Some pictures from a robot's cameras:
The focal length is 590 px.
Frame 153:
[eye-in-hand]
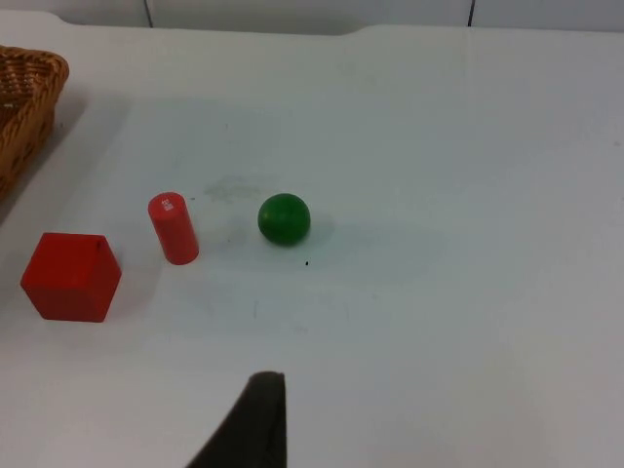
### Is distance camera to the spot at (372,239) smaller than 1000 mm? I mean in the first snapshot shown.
Yes.

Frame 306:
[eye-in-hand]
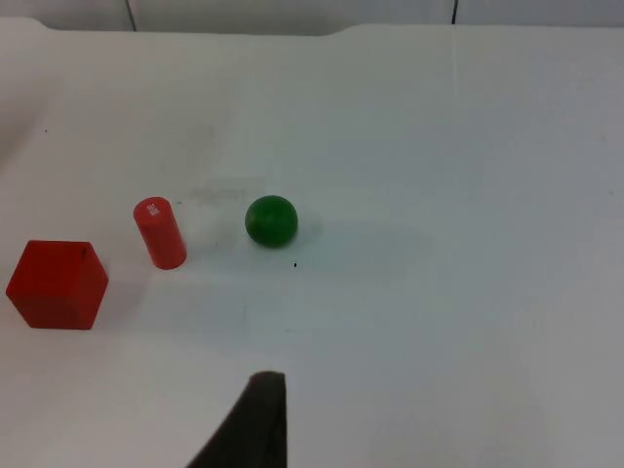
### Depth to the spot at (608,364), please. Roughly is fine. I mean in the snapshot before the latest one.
426 mm.

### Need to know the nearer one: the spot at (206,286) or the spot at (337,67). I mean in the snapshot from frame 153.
The spot at (206,286).

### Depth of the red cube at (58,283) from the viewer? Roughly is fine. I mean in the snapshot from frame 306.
425 mm.

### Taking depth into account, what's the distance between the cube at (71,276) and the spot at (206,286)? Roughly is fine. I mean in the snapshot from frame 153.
103 mm.

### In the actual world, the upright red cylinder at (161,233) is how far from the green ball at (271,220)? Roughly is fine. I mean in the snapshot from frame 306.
87 mm.

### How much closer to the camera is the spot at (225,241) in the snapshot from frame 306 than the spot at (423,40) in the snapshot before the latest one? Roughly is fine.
195 mm.

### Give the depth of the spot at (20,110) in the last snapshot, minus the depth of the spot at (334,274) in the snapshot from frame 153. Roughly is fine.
156 mm.

